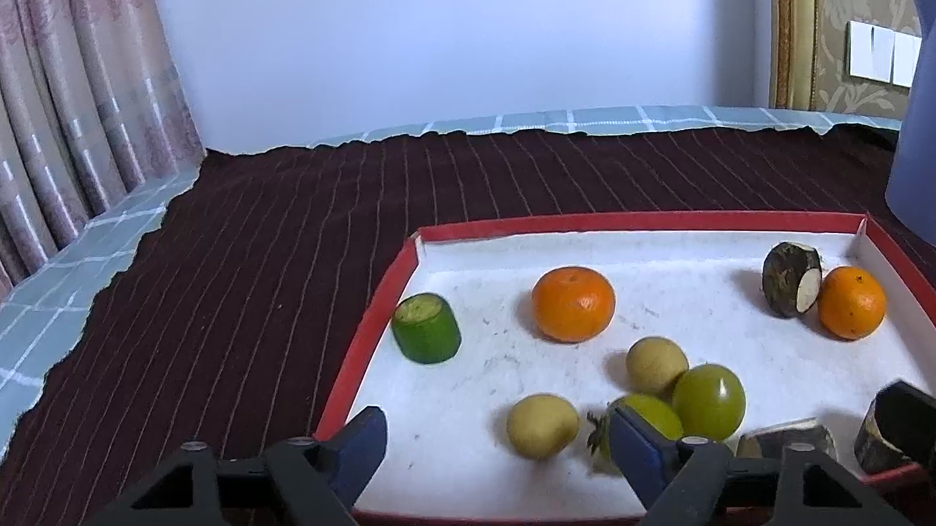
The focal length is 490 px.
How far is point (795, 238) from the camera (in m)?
0.28
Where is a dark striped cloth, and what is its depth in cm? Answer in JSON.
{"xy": [229, 324], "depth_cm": 31.1}
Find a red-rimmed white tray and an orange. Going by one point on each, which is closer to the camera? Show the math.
Red-rimmed white tray: at (683, 274), depth ≈ 29.0 cm
Orange: at (574, 301), depth ≈ 24.5 cm
Compare the depths: 24.5 < 29.0
Closer: orange
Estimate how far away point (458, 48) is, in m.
0.79
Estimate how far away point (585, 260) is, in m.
0.31
